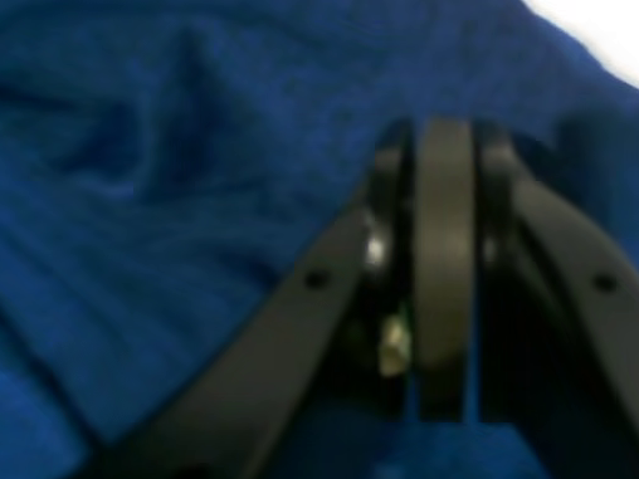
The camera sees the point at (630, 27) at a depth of 0.128 metres.
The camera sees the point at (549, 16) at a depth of 0.132 metres.
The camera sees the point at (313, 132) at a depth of 0.141 metres.
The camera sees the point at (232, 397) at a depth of 0.069 metres.
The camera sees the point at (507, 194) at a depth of 0.093 metres.
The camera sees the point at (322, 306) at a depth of 0.080 metres.
